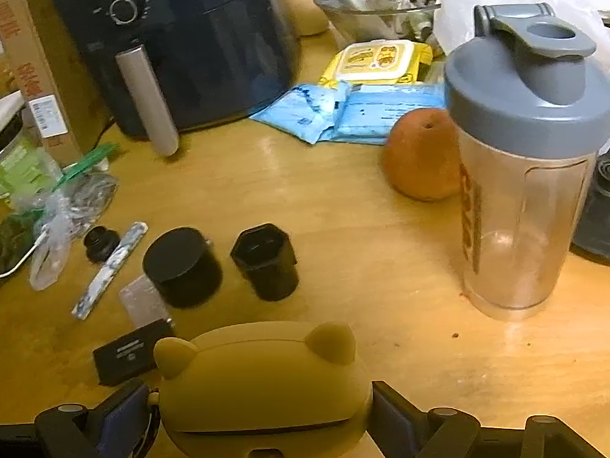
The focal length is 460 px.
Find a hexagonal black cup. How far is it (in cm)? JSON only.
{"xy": [267, 260], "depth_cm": 34.6}
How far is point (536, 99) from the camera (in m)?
0.155
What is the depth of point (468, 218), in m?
0.249
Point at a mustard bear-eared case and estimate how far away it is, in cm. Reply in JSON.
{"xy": [257, 386], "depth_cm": 11.2}
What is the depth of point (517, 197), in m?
0.201
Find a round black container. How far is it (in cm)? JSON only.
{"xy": [183, 266], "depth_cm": 35.8}
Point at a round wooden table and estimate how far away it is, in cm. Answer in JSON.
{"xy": [537, 374], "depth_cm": 25.6}
